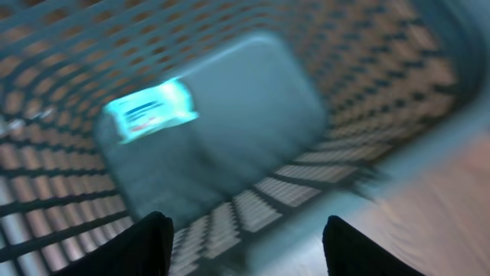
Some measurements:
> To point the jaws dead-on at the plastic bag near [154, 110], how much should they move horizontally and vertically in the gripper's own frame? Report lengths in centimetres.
14.2cm left, then 5.8cm down.
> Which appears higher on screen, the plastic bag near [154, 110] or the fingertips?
The plastic bag near [154, 110].
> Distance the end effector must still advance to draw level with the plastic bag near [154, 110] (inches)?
11.6in.
